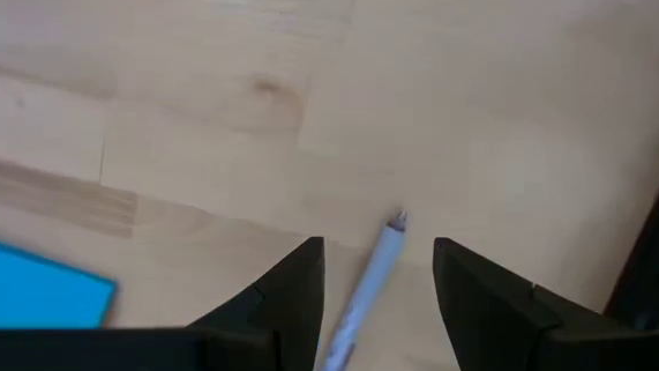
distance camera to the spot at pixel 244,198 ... 20.9 centimeters
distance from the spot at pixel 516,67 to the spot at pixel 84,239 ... 25.7 centimeters
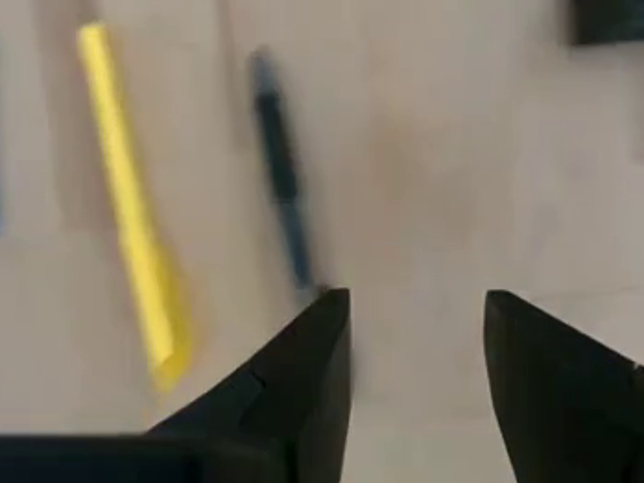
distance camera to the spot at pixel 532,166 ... 21.1 centimeters
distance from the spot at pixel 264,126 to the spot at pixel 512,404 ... 15.1 centimeters
